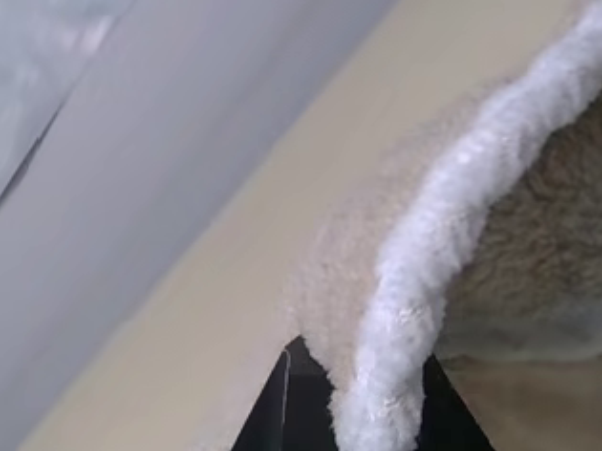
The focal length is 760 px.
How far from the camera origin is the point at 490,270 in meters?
0.128

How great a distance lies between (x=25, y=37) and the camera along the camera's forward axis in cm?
117.0

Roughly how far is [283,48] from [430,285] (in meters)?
1.137

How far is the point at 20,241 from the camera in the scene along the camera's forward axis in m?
1.316

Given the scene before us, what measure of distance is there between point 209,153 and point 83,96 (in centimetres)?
22.2

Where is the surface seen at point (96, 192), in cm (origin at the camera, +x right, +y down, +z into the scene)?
(-35.1, -5.6, 128.5)

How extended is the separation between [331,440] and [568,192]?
6.2cm

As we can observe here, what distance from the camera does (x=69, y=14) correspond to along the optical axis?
1158mm

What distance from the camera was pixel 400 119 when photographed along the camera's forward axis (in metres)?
0.682

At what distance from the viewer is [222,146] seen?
1.259m

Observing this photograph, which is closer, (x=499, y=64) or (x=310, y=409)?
(x=310, y=409)

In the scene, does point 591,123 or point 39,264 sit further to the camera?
point 39,264

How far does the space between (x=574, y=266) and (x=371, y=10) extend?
1101mm

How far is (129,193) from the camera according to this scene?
1287mm

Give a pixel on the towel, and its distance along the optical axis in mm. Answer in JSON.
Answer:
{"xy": [587, 291], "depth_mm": 131}

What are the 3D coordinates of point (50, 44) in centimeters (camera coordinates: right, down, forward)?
(-38.9, -27.9, 117.6)

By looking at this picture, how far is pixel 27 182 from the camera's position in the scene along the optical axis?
1.269 meters
